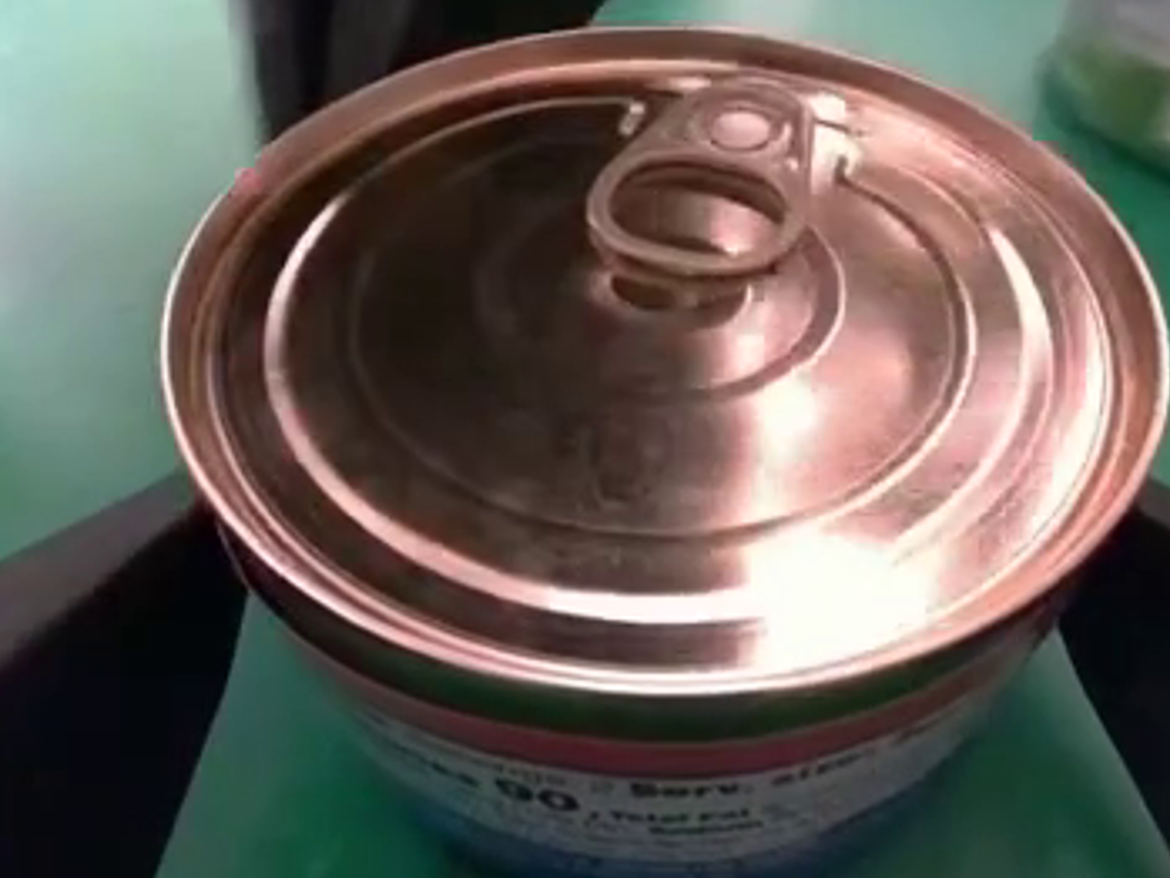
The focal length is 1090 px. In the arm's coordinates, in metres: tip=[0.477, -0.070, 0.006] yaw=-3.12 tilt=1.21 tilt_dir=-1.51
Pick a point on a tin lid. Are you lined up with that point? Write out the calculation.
Tin lid: at (665, 346)
Spot straight below the gripper: (658, 514)
Gap right in the image: about 0.001 m
Gap up in the image: about -0.006 m (measured in the arm's xy plane; from this camera angle, the point appears above the landing spot)
Image right, in the arm's axes = (cos(yaw), sin(yaw)) = (cos(-3.12), sin(-3.12)) = (-1.000, -0.022)
Image up, in the arm's axes = (-sin(yaw), cos(yaw)) = (0.022, -1.000)
Move = gap right * image right + gap up * image up = 0.001 * (-1.000, -0.022) + (-0.006) * (0.022, -1.000) = (-0.001, 0.006) m
Goal = tip + move = (0.477, -0.070) + (-0.001, 0.006) = (0.476, -0.064) m
Distance to move = sqrt((-0.001)^2 + 0.006^2) = 0.006 m
Lined up (within 0.02 m)? 0.006 < 0.02, so yes
